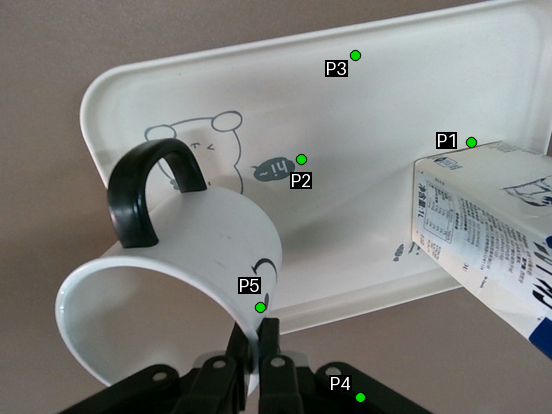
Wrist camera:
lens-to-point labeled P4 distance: 3.8 inches
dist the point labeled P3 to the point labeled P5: 6.1 inches
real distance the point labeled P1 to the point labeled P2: 5.0 inches
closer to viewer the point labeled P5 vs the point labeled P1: the point labeled P5
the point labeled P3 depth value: 7.9 inches
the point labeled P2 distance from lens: 8.8 inches
